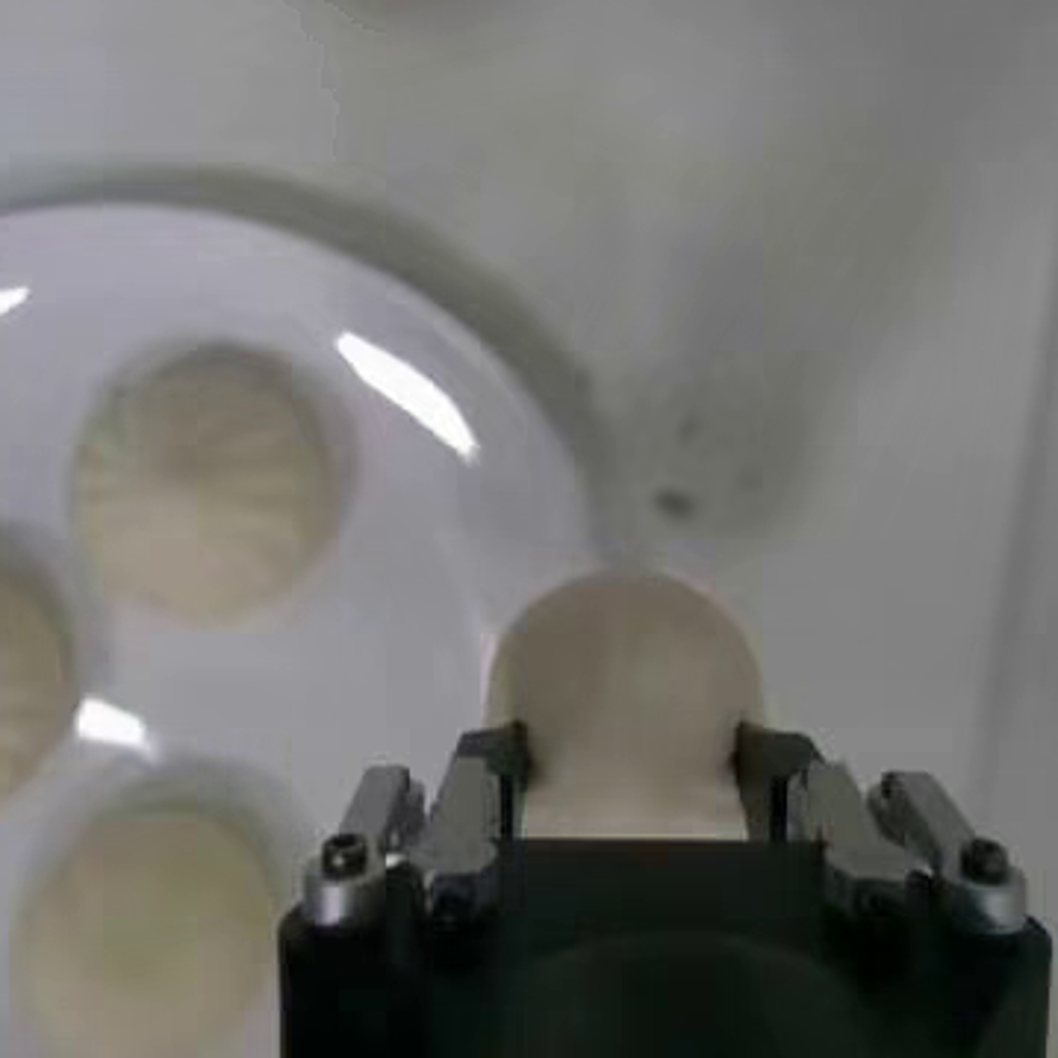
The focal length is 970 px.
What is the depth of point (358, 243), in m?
0.342
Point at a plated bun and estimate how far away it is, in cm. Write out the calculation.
Location: (207, 481)
Opposite edges: (78, 540), (327, 435)
Size in pixels = sqrt((327 - 78)^2 + (540 - 435)^2) = 270 px
True size: about 8.9 cm
Depth = focal length * true size / size in pixels = 970 * 8.9 / 270 = 32.0 cm
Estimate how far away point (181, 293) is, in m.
0.312
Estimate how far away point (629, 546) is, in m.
0.369
